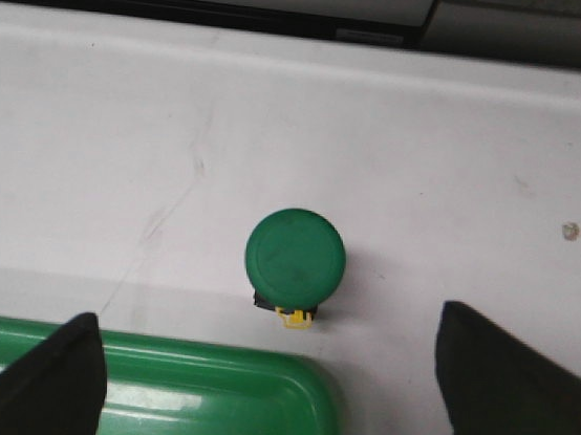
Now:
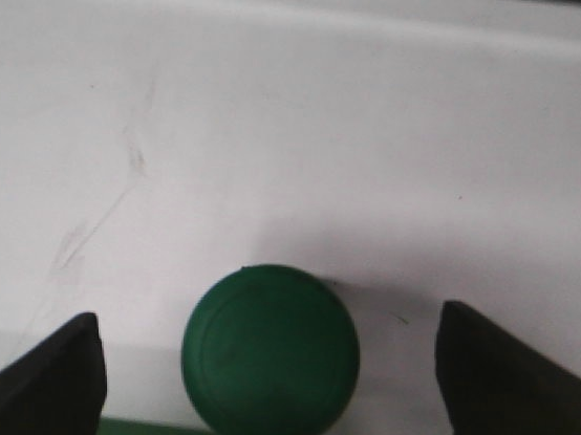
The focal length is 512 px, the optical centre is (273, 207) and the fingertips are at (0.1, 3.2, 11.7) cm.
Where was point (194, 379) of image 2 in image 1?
[254, 269]
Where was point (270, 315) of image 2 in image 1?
[295, 233]
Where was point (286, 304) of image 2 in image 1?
[304, 228]
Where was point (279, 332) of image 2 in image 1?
[300, 243]
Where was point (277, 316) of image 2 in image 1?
[299, 234]
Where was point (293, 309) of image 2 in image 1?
[308, 231]
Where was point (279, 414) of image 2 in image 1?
[300, 285]
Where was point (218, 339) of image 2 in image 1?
[267, 247]
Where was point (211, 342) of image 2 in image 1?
[262, 248]
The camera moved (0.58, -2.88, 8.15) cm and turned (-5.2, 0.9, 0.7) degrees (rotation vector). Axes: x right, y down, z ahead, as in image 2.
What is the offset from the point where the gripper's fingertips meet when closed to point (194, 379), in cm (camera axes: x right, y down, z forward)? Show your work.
Same point in image 1: (254, 269)
Lens distortion: small
With the camera's turn undone = (254, 269) rotated by (5.2, -0.9, -0.7) degrees = (247, 223)
Disparity in y = 223 - 379 = -156 px
Pixels from centre = 223 - 207 = 16 px
Depth = (focal length · move down - pixels from centre · move ahead) / disparity = (512 · (-2.88) - 16 · 8.15) / (-156) = (-1474.56 - 130.4) / (-156) = -1604.96 / (-156) = 10.3 cm
Right of the camera = (x - centre x) · depth / focal length = (194 - 273) · 10.3 / 512 = -1.6 cm
Down from the camera = (y - centre y) · depth / focal length = (379 - 207) · 10.3 / 512 = 3.5 cm
Offset = (right, down, depth) - fingertips = (-1.6, 3.5, 10.3) - (0.1, 3.2, 11.7) = (-1.7, 0.3, -1.4) cm
Between the fingers? yes
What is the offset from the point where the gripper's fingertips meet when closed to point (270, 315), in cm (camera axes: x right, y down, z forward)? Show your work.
Same point in image 1: (295, 233)
Lens distortion: small
With the camera's turn undone = (295, 233) rotated by (5.2, -0.9, -0.7) degrees = (287, 186)
Disparity in y = 186 - 315 = -129 px
Pixels from centre = 186 - 207 = -21 px
Depth = (focal length · move down - pixels from centre · move ahead) / disparity = (512 · (-2.88) - (-21) · 8.15) / (-129) = (-1474.56 - (-171.15)) / (-129) = -1303.41 / (-129) = 10.1 cm
Right of the camera = (x - centre x) · depth / focal length = (270 - 273) · 10.1 / 512 = -0.1 cm
Down from the camera = (y - centre y) · depth / focal length = (315 - 207) · 10.1 / 512 = 2.1 cm
Offset = (right, down, depth) - fingertips = (-0.1, 2.1, 10.1) - (0.1, 3.2, 11.7) = (-0.2, -1.1, -1.6) cm
Between the fingers? maybe
